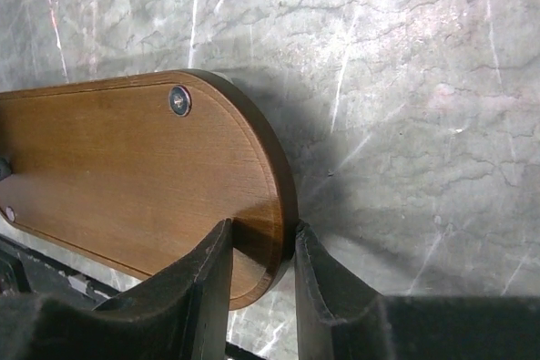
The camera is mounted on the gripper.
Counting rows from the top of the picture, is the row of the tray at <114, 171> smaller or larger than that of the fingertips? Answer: The row number is smaller for the tray at <114, 171>.
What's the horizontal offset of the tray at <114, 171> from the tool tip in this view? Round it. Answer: That's 3 inches to the left.
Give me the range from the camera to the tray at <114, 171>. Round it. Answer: The depth is 8 inches.
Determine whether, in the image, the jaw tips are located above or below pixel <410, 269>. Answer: The jaw tips appear above pixel <410, 269> in the image.
